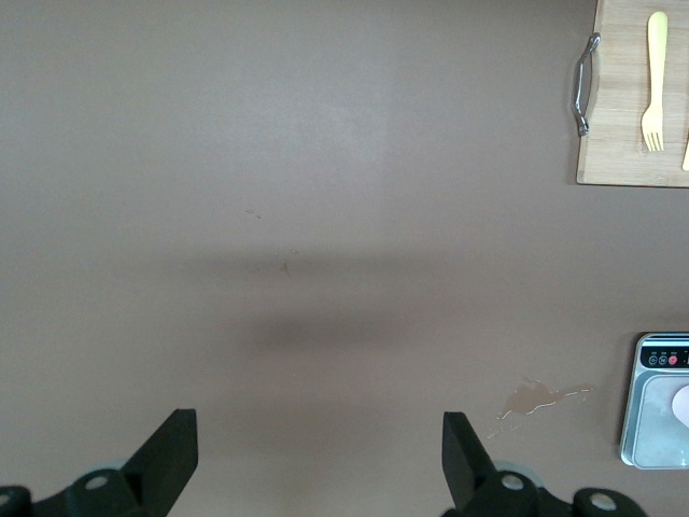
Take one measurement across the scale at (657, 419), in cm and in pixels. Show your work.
True span ≈ 19.8 cm
Opposite edges: (655, 333), (655, 469)
Span in the image = 469 - 333 = 136 px
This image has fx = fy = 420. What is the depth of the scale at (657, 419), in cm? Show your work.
Depth = focal length * true span / span in the image = 420 * 19.8 / 136 = 61.1 cm
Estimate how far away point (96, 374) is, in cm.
54.7
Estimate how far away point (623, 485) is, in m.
0.633
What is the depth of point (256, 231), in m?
0.526
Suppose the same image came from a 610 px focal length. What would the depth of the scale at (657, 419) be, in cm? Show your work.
Depth = focal length * true span / span in the image = 610 * 19.8 / 136 = 88.8 cm
